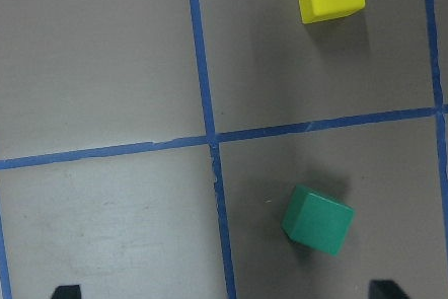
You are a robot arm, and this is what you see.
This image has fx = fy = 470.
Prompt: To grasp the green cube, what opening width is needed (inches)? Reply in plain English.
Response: I'd estimate 2.5 in.

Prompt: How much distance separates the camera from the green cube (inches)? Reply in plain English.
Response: Around 17.8 in.

